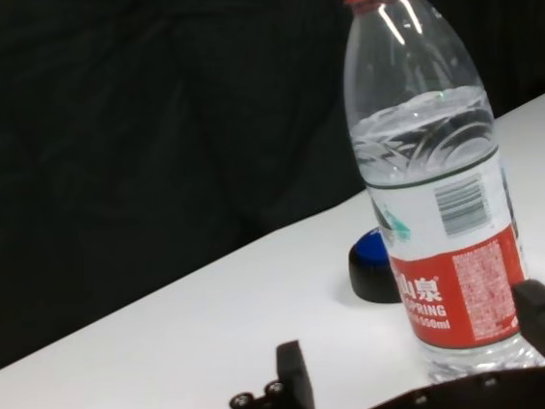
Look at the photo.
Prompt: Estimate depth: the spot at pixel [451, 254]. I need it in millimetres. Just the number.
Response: 269

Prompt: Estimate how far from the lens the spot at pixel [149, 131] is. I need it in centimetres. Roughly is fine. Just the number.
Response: 58

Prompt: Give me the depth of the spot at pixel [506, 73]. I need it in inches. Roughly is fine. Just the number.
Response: 31

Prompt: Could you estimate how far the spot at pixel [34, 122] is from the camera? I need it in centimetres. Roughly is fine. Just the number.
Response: 52

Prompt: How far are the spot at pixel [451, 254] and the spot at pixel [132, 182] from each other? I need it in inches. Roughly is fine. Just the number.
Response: 15

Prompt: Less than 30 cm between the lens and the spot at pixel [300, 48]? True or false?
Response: false

